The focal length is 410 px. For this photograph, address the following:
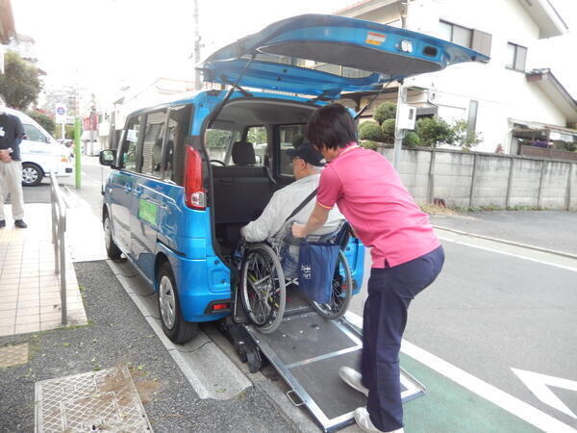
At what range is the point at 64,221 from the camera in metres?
3.30

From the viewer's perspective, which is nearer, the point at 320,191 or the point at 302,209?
the point at 320,191

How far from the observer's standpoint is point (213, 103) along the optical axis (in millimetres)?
2865

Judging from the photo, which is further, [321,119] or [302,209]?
[302,209]

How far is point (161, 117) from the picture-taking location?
11.2ft

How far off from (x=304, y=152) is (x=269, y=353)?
1.43m

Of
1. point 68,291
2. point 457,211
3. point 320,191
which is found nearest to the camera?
point 320,191

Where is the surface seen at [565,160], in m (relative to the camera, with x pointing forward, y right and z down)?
(14.73, 9.91, -2.01)

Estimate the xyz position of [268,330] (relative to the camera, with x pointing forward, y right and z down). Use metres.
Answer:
(2.84, -0.14, 0.78)

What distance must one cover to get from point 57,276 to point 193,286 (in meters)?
2.63

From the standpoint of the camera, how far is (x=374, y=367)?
2199mm

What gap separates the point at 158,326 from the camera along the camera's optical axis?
3.54 metres

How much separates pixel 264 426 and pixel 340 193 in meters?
1.39

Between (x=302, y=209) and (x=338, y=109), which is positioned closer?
(x=338, y=109)

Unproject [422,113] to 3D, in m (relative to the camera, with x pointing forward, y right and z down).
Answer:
(15.07, 4.90, -3.78)

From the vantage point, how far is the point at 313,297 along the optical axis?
111 inches

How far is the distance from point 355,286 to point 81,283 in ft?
9.81

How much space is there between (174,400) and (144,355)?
64 cm

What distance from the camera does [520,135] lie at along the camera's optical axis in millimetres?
19078

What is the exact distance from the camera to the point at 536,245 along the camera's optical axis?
8094 mm

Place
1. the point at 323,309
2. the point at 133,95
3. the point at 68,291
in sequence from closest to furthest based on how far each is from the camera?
the point at 323,309, the point at 68,291, the point at 133,95

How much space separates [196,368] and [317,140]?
1.82 m

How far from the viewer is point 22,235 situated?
20.3 ft
